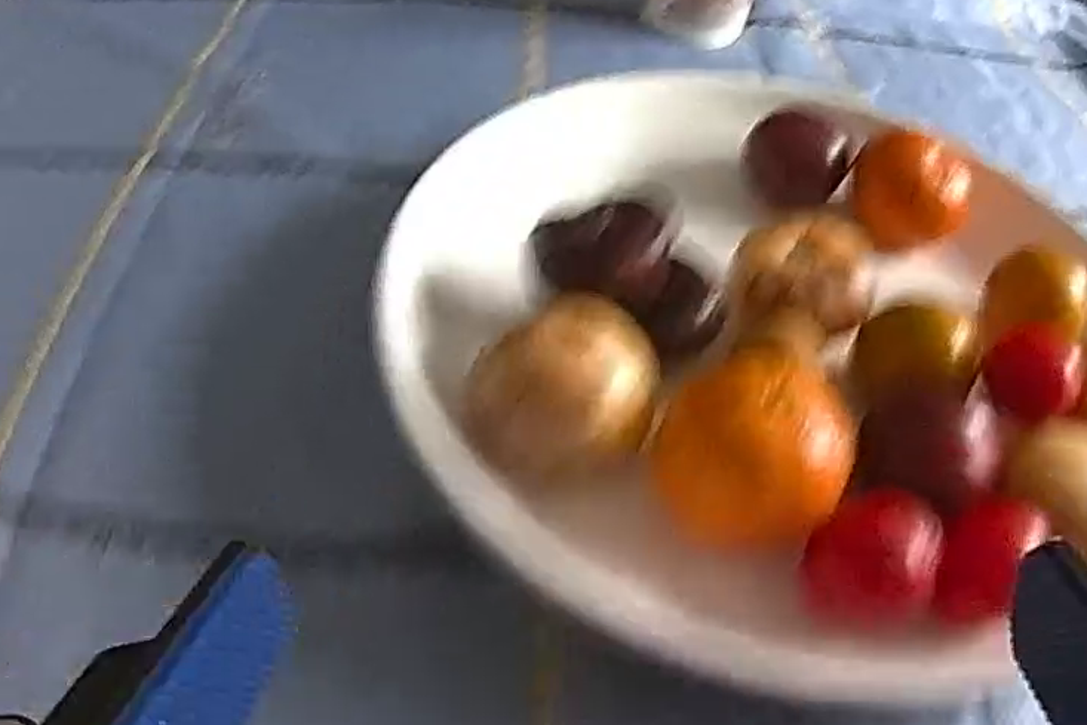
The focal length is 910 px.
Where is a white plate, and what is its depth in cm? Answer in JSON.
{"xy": [475, 245], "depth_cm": 27.8}
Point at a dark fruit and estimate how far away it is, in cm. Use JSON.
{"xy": [795, 157], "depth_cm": 32.5}
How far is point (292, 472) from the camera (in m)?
0.229
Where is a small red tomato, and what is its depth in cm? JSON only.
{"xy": [869, 567], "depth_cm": 19.3}
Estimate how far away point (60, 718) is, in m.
0.069
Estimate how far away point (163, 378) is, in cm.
24.3
